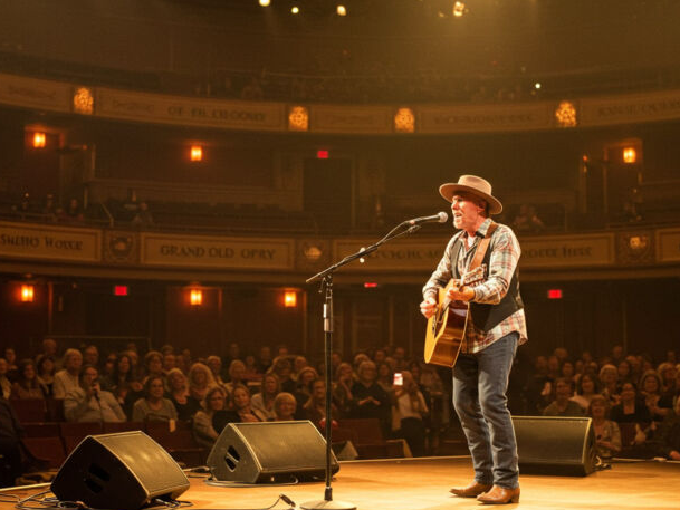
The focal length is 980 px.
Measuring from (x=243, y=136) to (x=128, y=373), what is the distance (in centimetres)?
901

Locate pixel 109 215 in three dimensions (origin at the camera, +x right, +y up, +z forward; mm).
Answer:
(-4031, 686, 16882)

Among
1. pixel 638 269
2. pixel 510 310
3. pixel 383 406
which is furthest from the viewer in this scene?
pixel 638 269

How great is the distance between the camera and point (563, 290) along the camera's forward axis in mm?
19178

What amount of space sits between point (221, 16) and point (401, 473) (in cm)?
1582

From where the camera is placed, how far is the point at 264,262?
17.5 m

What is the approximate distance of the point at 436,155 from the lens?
20714 mm

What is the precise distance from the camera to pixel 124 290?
59.1ft

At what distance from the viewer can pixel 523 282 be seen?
1833 centimetres

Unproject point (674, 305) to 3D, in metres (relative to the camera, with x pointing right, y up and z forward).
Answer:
(6.10, -0.92, 18.42)

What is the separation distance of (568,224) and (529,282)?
1.32 meters

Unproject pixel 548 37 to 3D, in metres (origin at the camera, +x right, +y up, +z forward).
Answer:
(4.28, 4.49, 20.52)

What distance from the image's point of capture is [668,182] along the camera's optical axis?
62.6 feet

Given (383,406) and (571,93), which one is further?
(571,93)

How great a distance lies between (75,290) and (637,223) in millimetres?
10083

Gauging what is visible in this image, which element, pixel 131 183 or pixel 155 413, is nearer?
pixel 155 413

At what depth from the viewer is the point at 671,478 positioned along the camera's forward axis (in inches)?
228

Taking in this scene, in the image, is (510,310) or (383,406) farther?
(383,406)

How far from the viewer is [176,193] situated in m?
19.4

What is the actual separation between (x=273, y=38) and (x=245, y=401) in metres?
13.8

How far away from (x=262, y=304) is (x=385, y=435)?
31.1 feet

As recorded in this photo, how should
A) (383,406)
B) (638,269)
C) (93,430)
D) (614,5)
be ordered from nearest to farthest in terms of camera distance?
(93,430)
(383,406)
(638,269)
(614,5)

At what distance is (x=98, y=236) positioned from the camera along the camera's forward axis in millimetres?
16361
